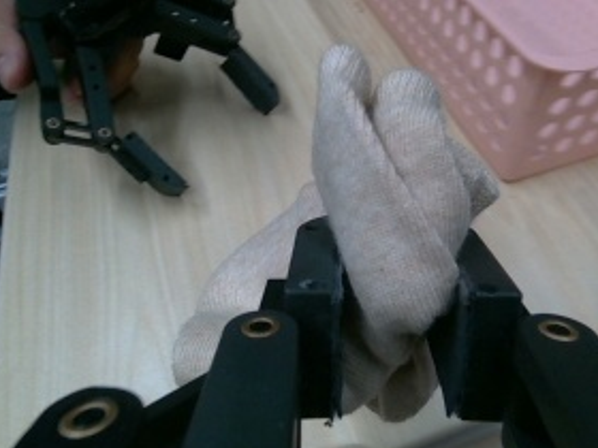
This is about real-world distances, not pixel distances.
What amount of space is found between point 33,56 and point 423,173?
22.9cm

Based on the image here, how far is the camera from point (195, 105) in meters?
0.322

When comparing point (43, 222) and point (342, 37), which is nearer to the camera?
point (43, 222)

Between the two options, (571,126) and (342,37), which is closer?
(571,126)

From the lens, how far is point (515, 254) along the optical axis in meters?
0.218

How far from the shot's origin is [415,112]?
7.9 cm

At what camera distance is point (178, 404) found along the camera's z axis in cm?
6.6

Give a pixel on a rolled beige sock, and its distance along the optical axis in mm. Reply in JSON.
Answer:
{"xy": [396, 205], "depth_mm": 76}

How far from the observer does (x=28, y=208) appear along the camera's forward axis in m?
0.286

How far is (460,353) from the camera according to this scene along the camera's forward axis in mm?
74

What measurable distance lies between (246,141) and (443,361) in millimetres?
231

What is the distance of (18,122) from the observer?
337 mm

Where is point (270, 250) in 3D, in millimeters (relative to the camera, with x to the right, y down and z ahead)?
(-7, 7, 119)

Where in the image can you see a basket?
[577,50]

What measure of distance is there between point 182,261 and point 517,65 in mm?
186

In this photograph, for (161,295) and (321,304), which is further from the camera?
(161,295)

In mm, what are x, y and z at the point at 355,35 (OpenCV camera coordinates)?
(43, -141, 343)

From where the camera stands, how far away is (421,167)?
0.078 m

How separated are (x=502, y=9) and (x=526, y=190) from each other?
18.2 cm
